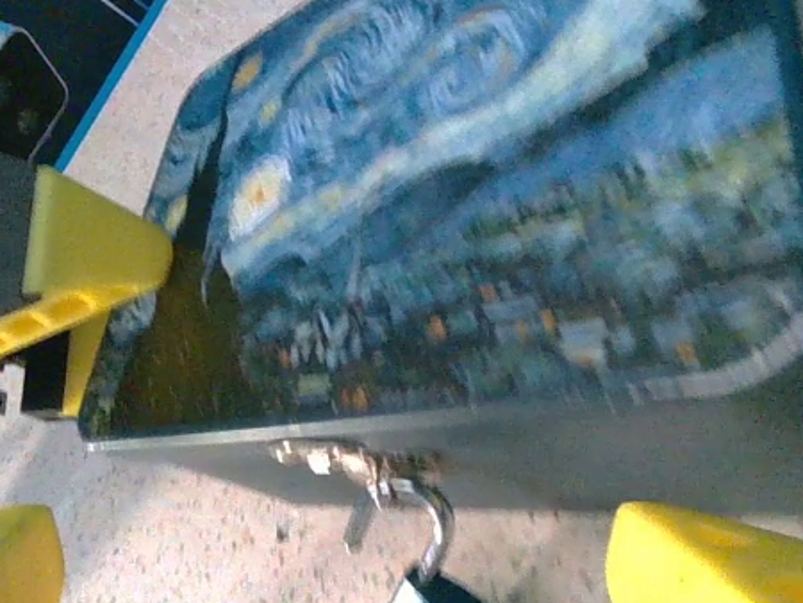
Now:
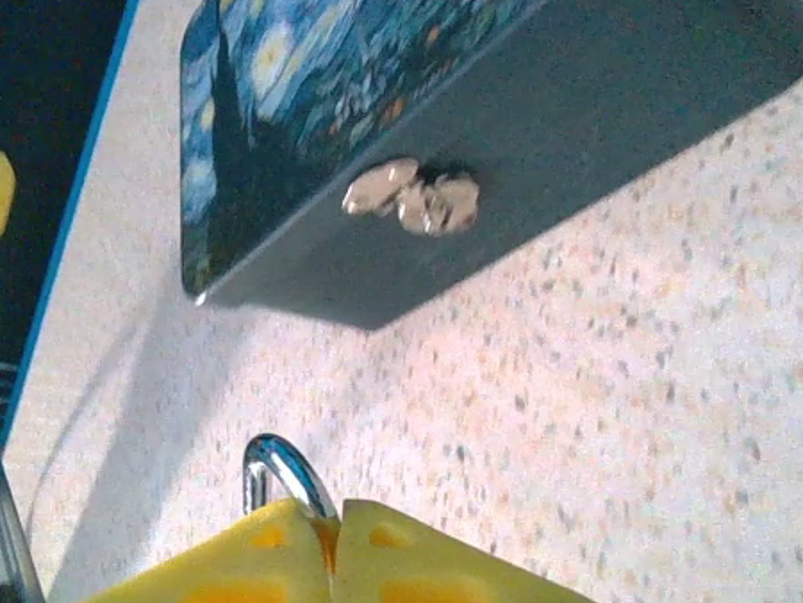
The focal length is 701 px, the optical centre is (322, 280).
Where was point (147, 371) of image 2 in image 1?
[31, 484]
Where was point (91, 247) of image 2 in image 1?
hidden
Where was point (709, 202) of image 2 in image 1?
hidden
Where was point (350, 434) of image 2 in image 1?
out of view
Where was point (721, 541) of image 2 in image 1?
out of view
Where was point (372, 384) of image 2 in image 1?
out of view
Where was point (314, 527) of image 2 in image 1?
on the gripper
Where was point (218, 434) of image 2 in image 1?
[87, 602]
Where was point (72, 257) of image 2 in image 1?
out of view
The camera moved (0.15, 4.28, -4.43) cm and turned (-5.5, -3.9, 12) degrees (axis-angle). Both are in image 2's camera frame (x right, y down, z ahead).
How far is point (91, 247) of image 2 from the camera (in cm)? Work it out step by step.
Match in image 1: hidden, so can't triangulate
Estimated depth ~ 58.6 cm
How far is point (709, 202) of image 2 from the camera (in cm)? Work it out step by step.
Match in image 1: hidden, so can't triangulate
Estimated depth ~ 17.1 cm
